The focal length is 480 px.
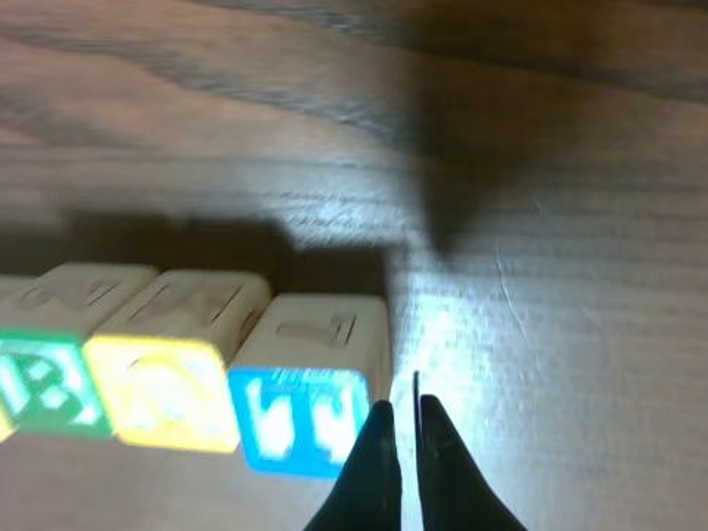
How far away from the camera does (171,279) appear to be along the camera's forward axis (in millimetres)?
124

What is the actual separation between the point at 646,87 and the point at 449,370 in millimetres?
80

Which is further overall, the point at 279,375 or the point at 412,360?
the point at 412,360

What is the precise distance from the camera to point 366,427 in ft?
0.269

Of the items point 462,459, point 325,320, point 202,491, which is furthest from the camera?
point 202,491

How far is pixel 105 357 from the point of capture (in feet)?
0.342

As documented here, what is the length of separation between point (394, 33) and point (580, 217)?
0.055m

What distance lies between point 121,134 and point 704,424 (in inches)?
6.42

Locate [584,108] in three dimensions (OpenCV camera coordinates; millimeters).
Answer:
(46, -31, 91)

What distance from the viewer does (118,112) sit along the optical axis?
0.113m

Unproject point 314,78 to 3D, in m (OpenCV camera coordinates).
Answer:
(-0.008, -0.039, 0.100)

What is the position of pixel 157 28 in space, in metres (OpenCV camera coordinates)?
(-0.041, -0.049, 0.102)

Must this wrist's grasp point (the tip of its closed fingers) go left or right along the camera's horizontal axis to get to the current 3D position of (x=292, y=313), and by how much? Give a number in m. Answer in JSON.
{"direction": "left", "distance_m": 0.022}

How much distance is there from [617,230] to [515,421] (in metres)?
0.060

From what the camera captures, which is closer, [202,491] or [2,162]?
[2,162]

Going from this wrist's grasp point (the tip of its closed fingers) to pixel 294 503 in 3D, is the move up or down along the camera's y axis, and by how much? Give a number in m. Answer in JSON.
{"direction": "down", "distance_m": 0.047}

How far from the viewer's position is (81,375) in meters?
0.108

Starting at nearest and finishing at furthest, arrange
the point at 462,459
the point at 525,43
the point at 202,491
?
the point at 462,459 → the point at 525,43 → the point at 202,491

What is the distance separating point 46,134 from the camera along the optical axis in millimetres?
119

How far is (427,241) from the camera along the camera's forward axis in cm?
11.1

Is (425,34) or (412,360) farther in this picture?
(412,360)

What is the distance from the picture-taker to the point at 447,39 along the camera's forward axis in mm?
91

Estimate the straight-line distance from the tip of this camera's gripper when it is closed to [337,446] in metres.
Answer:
0.012

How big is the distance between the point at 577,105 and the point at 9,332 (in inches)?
5.03

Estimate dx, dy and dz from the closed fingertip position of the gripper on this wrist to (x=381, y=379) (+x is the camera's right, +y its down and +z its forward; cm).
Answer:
(-0.1, -0.8, 1.5)

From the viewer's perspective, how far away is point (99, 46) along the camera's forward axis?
106 mm

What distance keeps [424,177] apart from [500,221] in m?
0.020
